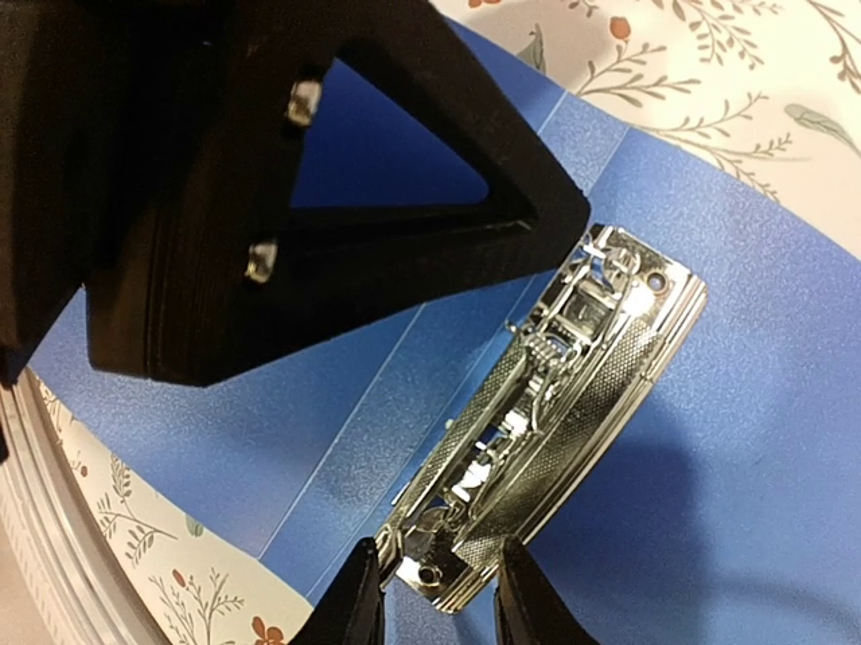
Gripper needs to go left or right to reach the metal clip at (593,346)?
right
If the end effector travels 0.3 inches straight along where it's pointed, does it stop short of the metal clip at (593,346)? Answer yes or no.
yes
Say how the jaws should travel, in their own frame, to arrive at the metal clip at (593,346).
1.3 inches to the right; 1.7 inches up; 0.8 inches forward
